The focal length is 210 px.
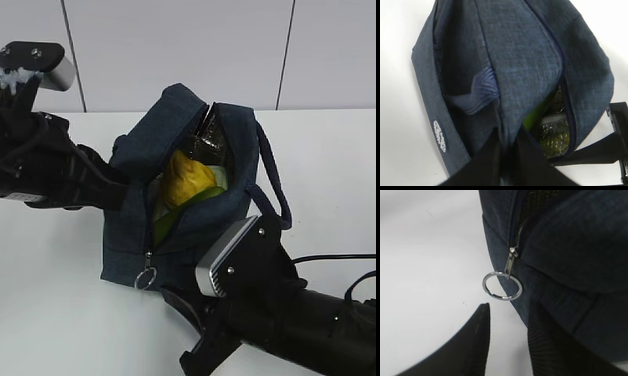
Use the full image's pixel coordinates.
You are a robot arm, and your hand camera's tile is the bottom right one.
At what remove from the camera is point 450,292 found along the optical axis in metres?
0.264

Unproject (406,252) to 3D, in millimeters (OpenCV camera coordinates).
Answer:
(-143, -45, 320)

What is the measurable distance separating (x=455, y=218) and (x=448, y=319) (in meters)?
0.205

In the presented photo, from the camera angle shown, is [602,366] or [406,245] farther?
[406,245]

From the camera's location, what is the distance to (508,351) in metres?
0.207

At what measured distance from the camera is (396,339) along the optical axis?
0.225 m

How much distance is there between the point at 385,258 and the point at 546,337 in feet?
0.983

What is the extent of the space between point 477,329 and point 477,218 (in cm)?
30.9

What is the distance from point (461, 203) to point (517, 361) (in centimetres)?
31.6

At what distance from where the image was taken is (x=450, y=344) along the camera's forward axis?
0.080m

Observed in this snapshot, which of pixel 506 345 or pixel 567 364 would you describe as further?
pixel 506 345

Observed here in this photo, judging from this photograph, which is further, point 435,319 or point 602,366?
point 435,319

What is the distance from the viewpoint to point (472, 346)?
78 millimetres

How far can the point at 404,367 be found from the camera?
0.204m

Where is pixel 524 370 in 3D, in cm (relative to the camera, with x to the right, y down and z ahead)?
(1.8, 7.7, 19.4)

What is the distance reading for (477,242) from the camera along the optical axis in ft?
1.069

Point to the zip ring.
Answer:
(502, 286)

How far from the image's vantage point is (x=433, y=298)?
0.852 feet
